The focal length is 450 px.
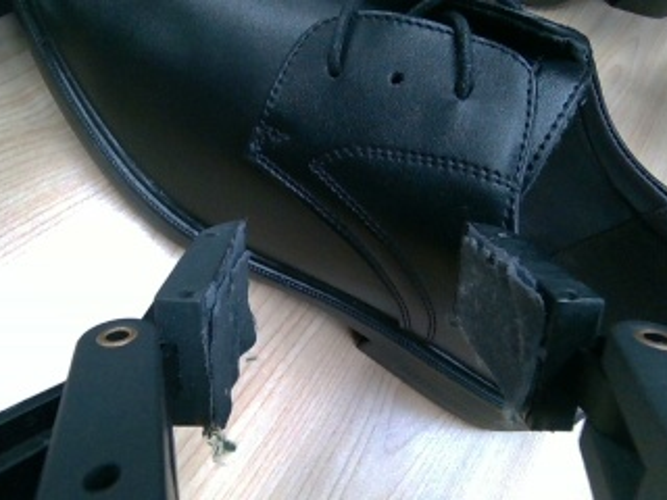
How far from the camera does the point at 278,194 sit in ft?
0.441

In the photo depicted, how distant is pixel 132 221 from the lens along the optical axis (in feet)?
0.537

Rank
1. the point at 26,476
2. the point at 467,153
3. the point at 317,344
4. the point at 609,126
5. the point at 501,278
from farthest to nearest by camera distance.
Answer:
the point at 317,344 → the point at 609,126 → the point at 467,153 → the point at 501,278 → the point at 26,476

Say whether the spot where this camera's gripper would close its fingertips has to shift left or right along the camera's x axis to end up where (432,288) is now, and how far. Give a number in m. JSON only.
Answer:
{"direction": "right", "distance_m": 0.024}

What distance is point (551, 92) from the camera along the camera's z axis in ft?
0.375

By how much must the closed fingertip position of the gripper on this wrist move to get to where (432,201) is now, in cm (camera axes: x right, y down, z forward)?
(2.1, -1.9, 0.4)

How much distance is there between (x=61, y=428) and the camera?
52 mm

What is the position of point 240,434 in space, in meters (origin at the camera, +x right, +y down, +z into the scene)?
(-0.032, 0.064, 0.155)

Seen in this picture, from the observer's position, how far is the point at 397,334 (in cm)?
16.2

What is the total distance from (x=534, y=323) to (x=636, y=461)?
0.076ft

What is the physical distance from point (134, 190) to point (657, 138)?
0.350m

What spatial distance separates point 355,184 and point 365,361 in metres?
0.087

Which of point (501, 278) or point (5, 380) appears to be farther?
point (5, 380)

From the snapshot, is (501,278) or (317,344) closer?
(501,278)

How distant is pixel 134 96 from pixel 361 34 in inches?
3.00

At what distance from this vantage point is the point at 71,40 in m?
0.148

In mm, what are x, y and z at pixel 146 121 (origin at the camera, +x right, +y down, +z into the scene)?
(-61, -42, 144)

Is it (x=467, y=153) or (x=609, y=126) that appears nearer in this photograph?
(x=467, y=153)

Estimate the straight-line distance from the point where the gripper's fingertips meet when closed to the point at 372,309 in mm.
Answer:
49

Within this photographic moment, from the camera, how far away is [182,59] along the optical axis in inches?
5.25

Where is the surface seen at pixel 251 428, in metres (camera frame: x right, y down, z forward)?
(-0.029, 0.063, 0.157)

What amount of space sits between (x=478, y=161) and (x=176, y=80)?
92mm

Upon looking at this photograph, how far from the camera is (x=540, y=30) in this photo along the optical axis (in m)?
0.116

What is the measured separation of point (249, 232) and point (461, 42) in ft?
0.280

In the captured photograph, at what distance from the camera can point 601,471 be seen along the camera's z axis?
6.7cm

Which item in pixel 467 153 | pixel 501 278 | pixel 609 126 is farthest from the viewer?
pixel 609 126

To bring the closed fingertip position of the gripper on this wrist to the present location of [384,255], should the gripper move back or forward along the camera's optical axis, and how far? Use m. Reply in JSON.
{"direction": "forward", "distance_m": 0.018}
